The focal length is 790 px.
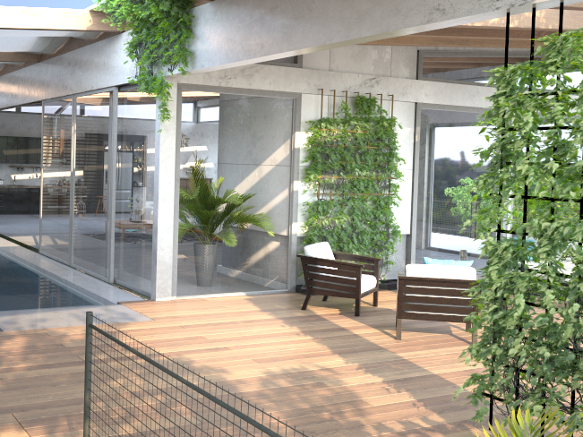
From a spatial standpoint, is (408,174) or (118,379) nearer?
(118,379)

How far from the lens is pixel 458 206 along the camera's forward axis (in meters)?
12.3

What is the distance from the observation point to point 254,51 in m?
7.53

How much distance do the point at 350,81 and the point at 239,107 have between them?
1755mm

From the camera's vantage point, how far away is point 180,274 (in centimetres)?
978

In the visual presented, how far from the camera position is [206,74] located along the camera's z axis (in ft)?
31.8

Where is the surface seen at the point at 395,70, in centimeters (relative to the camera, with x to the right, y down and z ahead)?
(147, -211, 1136)

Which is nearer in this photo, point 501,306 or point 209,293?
point 501,306

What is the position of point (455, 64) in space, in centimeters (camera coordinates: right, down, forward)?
(243, -231, 1201)

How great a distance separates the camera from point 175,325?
26.9 feet

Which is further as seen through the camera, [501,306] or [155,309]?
[155,309]

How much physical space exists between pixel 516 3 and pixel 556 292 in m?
1.75

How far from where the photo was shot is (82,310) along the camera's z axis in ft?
28.9

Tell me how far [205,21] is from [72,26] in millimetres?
2540

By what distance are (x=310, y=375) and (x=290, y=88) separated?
16.0ft

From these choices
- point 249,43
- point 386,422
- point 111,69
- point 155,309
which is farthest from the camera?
point 111,69

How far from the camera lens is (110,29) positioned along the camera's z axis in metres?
10.3

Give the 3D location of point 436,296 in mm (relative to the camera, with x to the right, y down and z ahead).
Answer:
(1419, 767, 7987)

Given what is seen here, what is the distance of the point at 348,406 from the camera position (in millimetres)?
5756

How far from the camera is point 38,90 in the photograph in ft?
45.8

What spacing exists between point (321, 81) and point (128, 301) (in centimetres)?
386

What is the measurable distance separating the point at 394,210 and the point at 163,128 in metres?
4.04

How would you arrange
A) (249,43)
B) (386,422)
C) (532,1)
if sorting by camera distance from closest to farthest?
(532,1) < (386,422) < (249,43)
